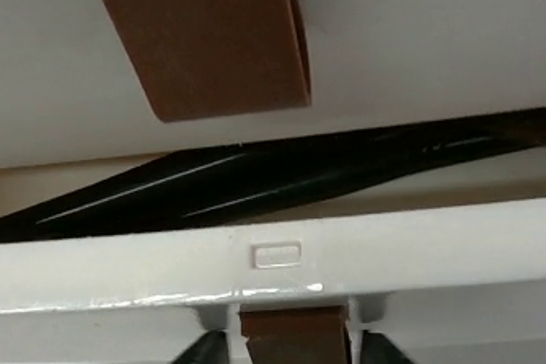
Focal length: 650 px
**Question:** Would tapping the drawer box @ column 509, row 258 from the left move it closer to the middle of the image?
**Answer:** No

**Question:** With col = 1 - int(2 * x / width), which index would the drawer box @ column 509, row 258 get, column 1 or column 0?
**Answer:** Column 0

